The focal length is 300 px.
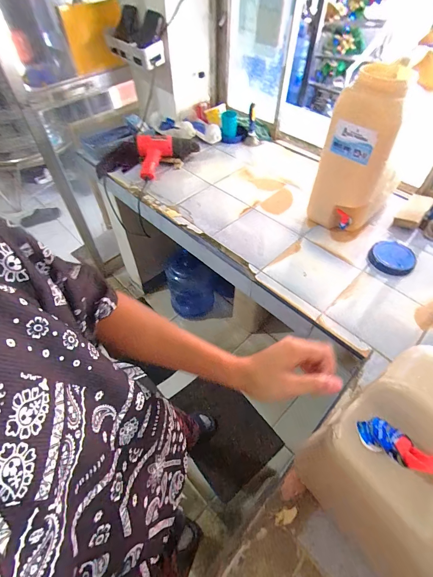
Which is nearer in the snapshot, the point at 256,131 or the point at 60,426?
the point at 60,426

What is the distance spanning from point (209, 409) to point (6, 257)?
4.364 ft

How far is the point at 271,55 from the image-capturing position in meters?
1.127

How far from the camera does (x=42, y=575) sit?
0.216 metres

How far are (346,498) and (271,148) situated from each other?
47.60 inches

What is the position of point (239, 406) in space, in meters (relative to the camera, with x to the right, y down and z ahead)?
(0.113, 0.591, 1.480)

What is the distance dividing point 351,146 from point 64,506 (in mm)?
833

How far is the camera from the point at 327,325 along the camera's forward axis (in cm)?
72.8

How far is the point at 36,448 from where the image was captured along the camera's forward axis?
0.211m

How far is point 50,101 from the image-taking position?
1.140 m

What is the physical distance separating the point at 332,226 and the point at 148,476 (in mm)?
811

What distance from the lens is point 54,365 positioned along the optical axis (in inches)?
9.61

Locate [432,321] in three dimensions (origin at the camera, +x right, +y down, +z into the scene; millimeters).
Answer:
(529, 80, 727)

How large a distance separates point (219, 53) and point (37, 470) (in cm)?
141.7

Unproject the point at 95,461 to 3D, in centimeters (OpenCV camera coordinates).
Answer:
(-11.2, 16.2, 27.7)

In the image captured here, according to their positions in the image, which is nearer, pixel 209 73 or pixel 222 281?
pixel 209 73

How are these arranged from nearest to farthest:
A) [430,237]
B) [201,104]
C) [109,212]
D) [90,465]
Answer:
[90,465], [430,237], [201,104], [109,212]

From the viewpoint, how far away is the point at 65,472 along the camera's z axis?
0.239m

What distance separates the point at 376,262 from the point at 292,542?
68.5 centimetres

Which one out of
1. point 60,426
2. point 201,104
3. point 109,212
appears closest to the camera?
point 60,426

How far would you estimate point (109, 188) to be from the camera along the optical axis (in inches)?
44.85

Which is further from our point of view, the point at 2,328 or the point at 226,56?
the point at 226,56

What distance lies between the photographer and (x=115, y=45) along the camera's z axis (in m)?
1.112
